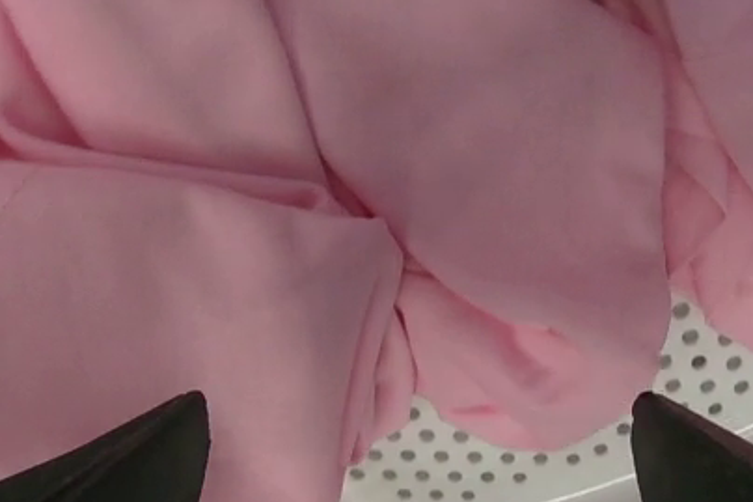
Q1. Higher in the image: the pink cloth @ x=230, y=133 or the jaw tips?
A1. the pink cloth @ x=230, y=133

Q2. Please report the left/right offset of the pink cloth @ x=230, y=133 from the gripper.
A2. 4.1 cm to the left

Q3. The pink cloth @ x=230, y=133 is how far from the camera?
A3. approximately 16.0 cm

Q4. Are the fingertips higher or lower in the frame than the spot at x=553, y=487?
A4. higher

